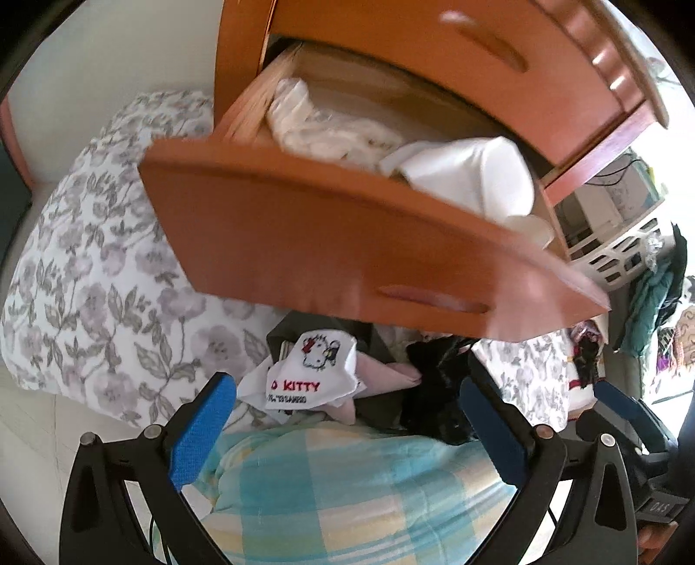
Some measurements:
[request] What's the range from the camera to the point at x=321, y=268?
[a] 15 centimeters
[b] 31 centimeters
[c] 8 centimeters
[reply] a
[request] Tell me the distance from the viewpoint to the point at x=400, y=141.
[a] 25 centimeters
[b] 53 centimeters
[reply] a
[request] What's nearer the camera in this picture, the point at x=274, y=181 or the point at x=328, y=71?
[a] the point at x=328, y=71
[b] the point at x=274, y=181
[reply] b
[request] Report the point-to-point distance between the point at x=328, y=71 and the point at x=400, y=141.
[a] 33 centimeters
[b] 16 centimeters
[c] 68 centimeters
[reply] b
[request] camera to the point at x=527, y=380 longer than camera to the point at x=303, y=270?
[a] No
[b] Yes
[reply] b
[request] 7 centimeters — is the point at x=413, y=228 closer than that to the camera?
[a] Yes
[b] No
[reply] b
[request] What's the distance between the point at x=274, y=181 and the point at x=413, y=228?
[a] 10 centimeters
[b] 6 centimeters
[reply] b
[request] Can you measure the point at x=321, y=268 to the point at x=527, y=380?
[a] 15 centimeters
[b] 8 centimeters
[c] 28 centimeters
[d] 51 centimeters
[reply] d
